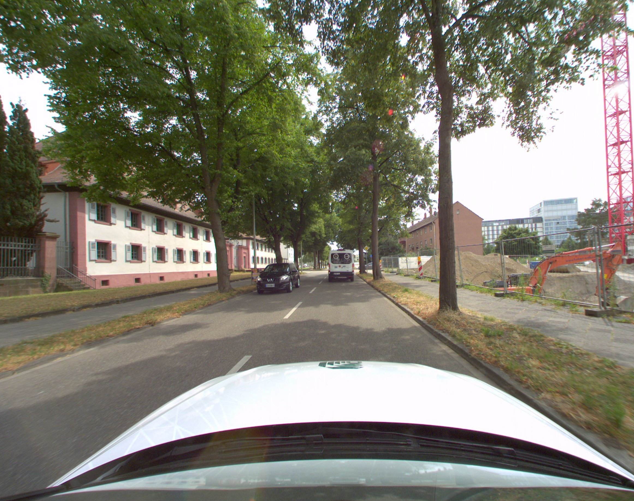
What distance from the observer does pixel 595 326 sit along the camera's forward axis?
14.7 feet

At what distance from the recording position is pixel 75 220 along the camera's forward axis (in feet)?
65.0

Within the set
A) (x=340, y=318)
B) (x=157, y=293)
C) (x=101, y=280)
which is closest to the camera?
(x=340, y=318)

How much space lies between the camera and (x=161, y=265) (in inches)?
1112

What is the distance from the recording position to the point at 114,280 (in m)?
22.4

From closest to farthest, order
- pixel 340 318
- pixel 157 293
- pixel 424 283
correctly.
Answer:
pixel 340 318 → pixel 157 293 → pixel 424 283

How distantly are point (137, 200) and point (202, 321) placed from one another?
1166 cm

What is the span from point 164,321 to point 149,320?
18.9 inches

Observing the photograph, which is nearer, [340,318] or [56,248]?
[340,318]

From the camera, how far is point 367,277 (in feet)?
77.9

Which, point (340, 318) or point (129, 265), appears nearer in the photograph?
point (340, 318)

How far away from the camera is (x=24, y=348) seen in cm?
524

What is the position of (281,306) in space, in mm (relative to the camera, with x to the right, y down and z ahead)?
(-1198, 1954, 9349)

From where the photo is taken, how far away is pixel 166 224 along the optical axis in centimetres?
2930

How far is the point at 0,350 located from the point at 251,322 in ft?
14.5

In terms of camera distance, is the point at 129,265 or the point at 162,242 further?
the point at 162,242

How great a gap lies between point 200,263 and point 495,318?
35.6 meters

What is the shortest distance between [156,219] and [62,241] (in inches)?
345

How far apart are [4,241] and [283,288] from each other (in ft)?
53.9

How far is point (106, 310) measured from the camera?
955 cm

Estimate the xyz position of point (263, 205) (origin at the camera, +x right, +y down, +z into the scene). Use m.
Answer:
(-4.79, -4.08, 24.86)

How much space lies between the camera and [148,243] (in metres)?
26.5

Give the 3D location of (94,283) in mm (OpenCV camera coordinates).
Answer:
(-16175, 2455, 20707)
